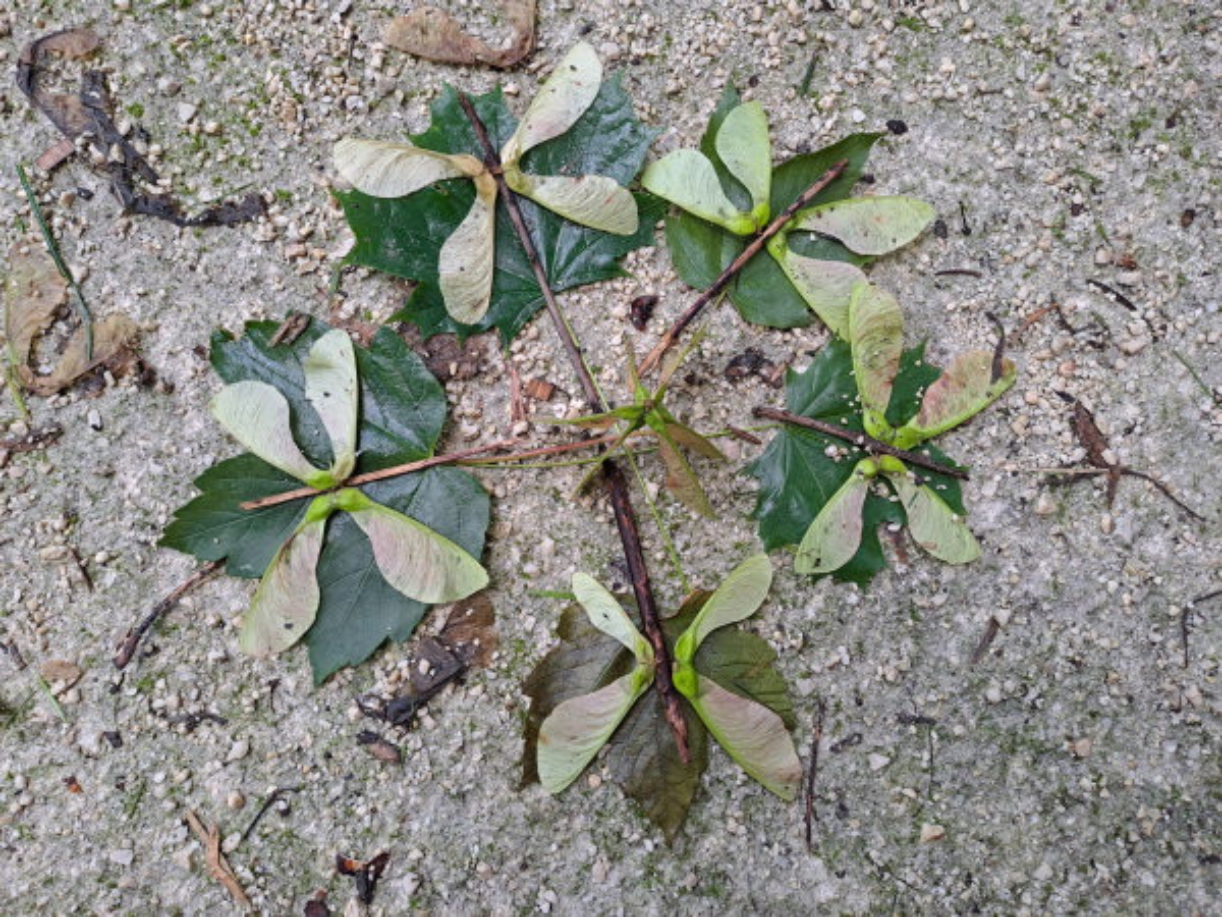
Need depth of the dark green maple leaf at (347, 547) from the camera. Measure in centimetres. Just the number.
22.0
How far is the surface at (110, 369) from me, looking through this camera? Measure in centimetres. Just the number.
23.1
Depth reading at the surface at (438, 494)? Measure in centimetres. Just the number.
22.1
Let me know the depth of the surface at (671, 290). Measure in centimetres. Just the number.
23.0
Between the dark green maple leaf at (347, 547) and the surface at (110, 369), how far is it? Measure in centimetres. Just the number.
6.9
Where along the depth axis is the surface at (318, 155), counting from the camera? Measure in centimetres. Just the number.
23.4
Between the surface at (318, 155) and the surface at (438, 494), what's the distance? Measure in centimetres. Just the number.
8.3
